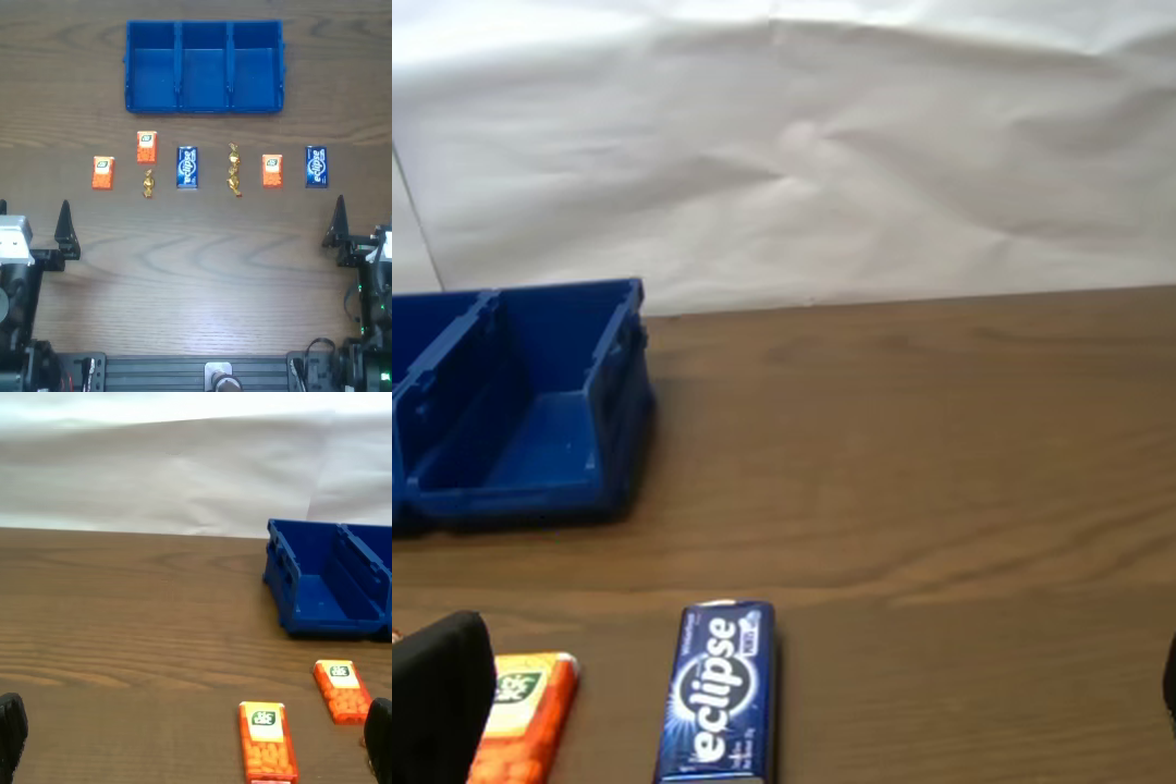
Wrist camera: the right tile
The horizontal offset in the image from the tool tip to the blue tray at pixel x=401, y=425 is 22 centimeters to the left.
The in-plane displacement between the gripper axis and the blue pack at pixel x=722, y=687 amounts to 4 centimeters to the left and 14 centimeters down.
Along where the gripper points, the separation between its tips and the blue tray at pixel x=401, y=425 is 23 centimeters.
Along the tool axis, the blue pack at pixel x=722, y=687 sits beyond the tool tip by 11 centimeters.
